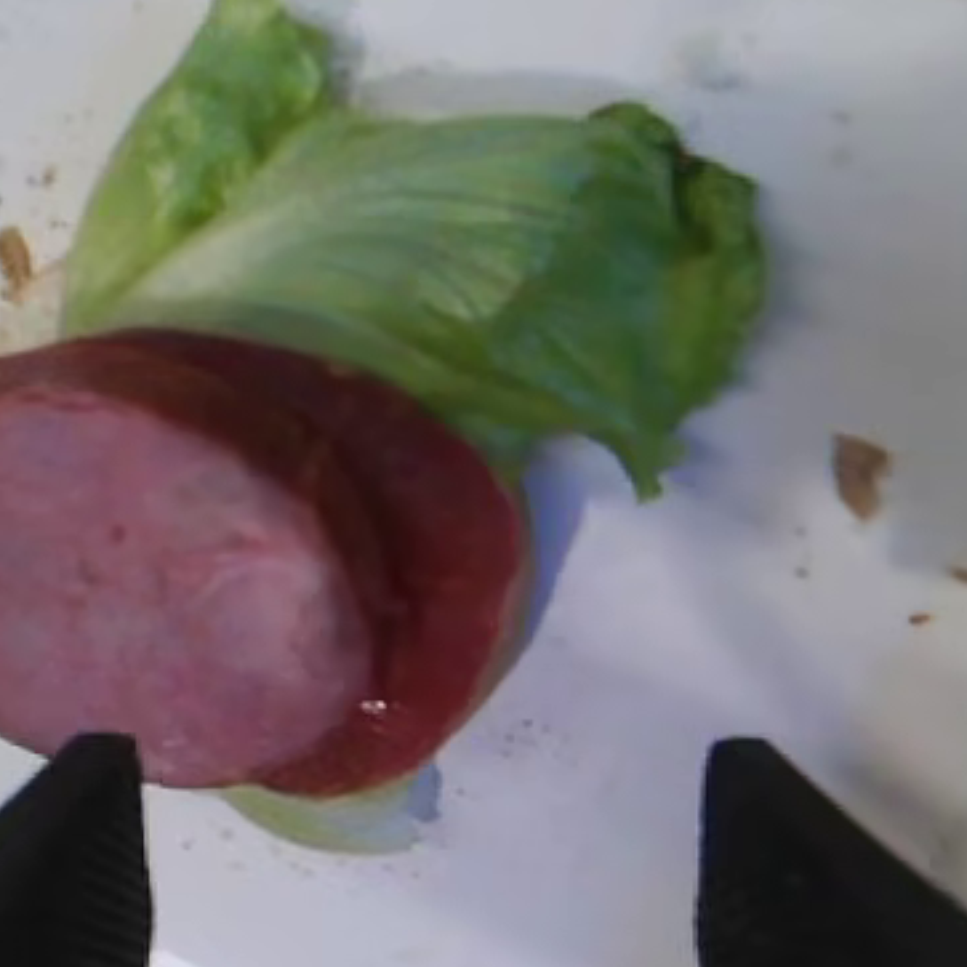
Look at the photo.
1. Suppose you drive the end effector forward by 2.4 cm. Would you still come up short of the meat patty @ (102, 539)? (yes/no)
Yes
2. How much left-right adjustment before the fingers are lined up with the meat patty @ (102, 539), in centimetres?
3.6 left
